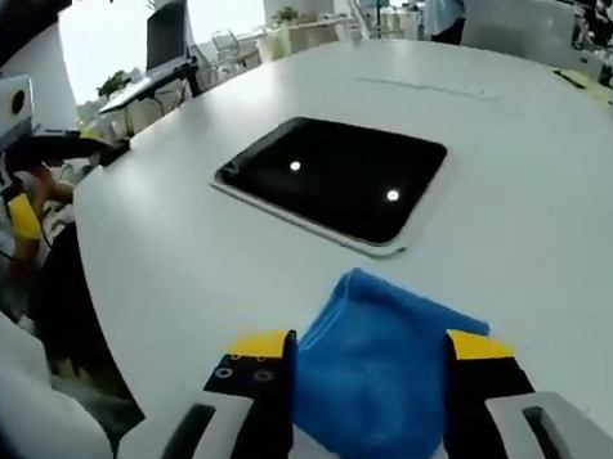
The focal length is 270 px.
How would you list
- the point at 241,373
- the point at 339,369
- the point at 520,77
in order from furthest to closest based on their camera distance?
the point at 520,77
the point at 339,369
the point at 241,373

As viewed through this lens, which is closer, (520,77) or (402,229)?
(402,229)

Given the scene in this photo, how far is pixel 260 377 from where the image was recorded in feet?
0.259

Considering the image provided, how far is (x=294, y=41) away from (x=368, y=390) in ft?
13.472

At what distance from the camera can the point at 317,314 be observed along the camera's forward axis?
0.167 m

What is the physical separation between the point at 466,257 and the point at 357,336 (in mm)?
95

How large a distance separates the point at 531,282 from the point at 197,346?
0.771 feet

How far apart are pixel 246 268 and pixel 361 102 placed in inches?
12.61

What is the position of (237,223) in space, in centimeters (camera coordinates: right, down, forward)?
(-6.4, -0.5, 24.7)

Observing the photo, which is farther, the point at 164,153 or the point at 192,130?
the point at 192,130

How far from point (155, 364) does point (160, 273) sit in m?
0.089

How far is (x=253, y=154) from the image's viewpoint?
322 mm

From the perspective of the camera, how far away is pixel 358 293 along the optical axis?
0.156 m

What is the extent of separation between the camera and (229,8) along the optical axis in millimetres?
3598

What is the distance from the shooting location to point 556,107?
0.964 feet

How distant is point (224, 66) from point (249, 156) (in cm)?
392.6

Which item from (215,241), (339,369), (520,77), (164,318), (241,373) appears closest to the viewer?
(241,373)

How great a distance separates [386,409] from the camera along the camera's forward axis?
11.0 cm

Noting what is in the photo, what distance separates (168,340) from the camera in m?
0.175

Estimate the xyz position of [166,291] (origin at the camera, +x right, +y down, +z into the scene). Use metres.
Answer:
(-0.123, 0.054, 0.209)

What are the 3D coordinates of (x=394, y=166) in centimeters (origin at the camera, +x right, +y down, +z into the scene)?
(8.4, -6.1, 24.5)

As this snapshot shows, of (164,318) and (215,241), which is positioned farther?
(215,241)

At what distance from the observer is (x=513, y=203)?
0.184 meters
